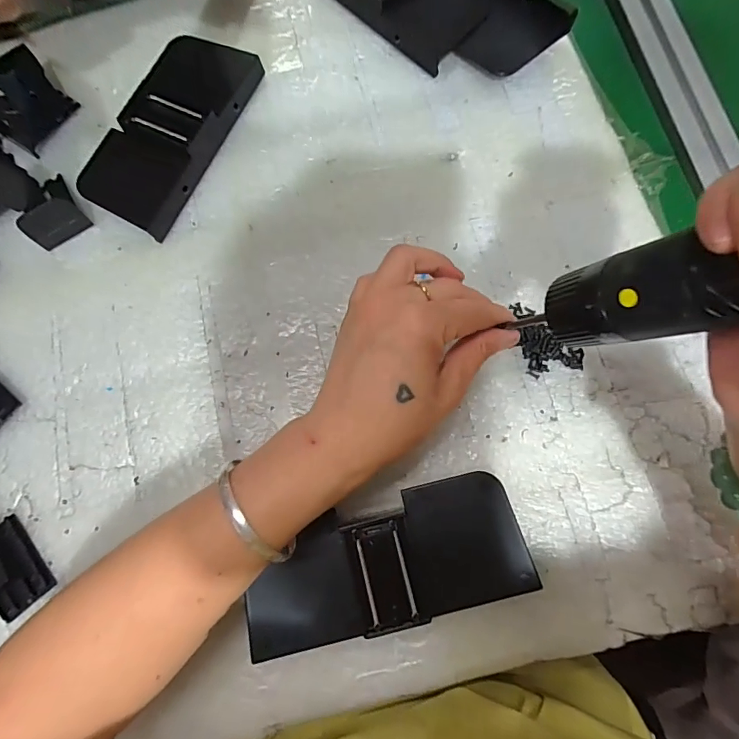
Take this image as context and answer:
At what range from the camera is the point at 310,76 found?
37.6 centimetres

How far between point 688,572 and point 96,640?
1.037ft

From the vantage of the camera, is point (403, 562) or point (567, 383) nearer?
point (403, 562)

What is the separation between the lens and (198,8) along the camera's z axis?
40.4cm

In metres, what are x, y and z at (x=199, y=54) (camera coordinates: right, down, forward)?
(-0.129, -0.240, 0.349)

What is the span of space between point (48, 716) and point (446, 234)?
0.34 metres

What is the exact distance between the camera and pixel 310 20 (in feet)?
1.26

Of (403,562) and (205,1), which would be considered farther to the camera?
(205,1)

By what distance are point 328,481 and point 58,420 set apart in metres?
0.22

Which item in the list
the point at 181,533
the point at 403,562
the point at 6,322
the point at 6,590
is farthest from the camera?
the point at 6,322

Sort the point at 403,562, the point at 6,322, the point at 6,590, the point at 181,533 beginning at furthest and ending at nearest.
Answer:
the point at 6,322
the point at 6,590
the point at 403,562
the point at 181,533

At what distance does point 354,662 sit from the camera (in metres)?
0.27

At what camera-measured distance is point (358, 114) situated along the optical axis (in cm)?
36.4

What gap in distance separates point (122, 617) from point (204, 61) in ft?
1.22

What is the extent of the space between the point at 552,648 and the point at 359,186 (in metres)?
0.33

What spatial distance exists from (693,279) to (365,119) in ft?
0.98

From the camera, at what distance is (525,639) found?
0.27m

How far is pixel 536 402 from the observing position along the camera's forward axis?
30.3 cm

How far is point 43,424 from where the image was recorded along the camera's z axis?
0.31 metres

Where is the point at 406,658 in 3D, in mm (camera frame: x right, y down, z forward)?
(22, 170, 269)

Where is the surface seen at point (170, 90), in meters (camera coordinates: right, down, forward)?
(-0.148, -0.208, 0.341)

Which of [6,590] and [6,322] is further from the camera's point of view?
[6,322]

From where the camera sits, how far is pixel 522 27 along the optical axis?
0.36 meters
